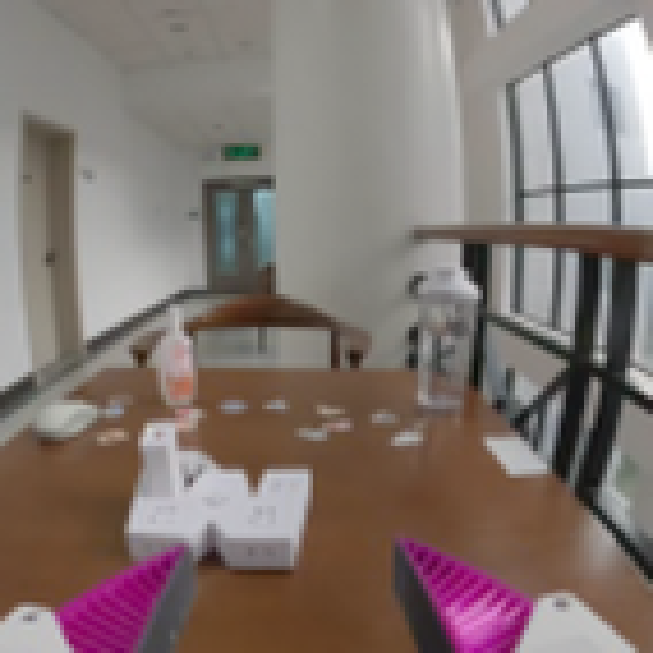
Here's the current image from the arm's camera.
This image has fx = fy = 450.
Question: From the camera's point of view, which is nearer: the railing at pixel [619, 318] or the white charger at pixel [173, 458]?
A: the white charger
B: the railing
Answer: A

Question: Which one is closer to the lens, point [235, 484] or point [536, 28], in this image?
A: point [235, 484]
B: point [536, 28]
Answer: A

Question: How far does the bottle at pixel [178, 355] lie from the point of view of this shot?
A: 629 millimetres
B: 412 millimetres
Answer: A

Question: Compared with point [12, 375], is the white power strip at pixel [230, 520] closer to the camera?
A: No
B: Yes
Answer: B

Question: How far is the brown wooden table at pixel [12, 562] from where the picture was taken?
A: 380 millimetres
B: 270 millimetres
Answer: B

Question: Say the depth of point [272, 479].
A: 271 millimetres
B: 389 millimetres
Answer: B

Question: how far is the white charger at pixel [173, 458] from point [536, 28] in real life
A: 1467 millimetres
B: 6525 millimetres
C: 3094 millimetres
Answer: B

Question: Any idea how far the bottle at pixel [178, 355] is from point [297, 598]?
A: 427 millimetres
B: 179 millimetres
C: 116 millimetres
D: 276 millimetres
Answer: A

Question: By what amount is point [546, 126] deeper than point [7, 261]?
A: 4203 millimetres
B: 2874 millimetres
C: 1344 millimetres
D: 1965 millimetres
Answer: B

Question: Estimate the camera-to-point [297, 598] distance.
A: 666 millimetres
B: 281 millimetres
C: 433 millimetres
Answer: B

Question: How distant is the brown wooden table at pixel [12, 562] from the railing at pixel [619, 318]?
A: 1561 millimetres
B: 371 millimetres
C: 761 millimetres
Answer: C

